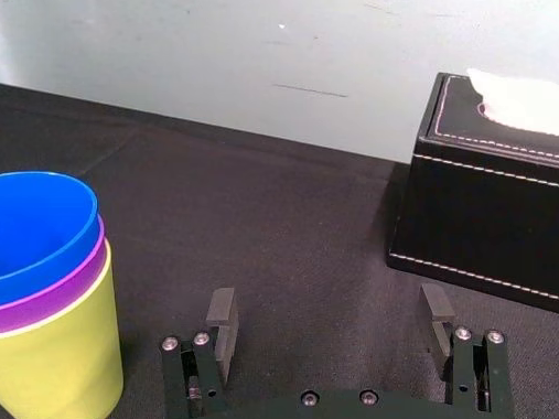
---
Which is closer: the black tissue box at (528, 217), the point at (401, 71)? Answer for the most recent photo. black tissue box at (528, 217)
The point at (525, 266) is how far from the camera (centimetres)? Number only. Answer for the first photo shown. 24.5
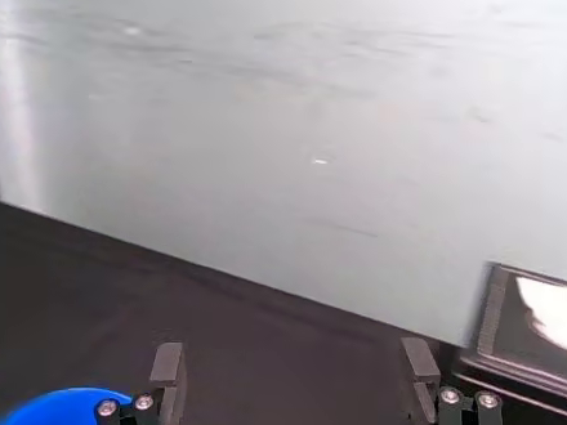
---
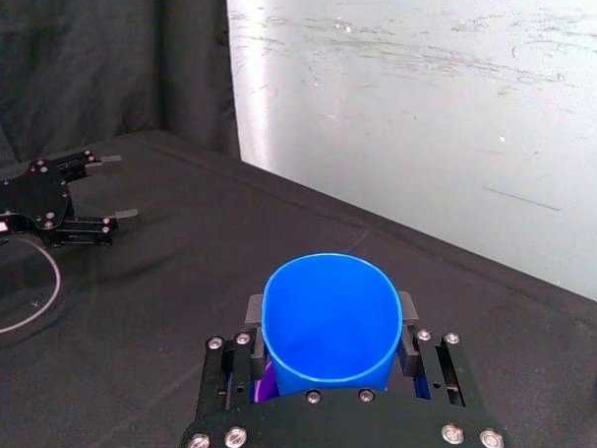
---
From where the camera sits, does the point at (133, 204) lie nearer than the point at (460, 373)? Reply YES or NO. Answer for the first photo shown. NO
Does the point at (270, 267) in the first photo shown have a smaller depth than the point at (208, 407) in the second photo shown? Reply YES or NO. YES
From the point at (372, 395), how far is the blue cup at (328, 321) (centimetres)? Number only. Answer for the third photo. 7.8
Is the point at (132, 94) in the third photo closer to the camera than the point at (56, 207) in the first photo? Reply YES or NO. NO
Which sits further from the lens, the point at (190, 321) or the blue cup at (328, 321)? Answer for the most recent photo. point at (190, 321)
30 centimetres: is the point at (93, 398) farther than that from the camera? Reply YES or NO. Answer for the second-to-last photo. NO
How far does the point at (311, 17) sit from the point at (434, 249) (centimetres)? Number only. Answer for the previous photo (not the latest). 33.3
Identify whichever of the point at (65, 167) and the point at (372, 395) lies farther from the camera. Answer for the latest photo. point at (65, 167)
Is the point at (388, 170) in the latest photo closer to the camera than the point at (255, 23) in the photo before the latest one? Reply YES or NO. NO
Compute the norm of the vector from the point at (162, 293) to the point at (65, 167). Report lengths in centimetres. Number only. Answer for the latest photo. 14.9
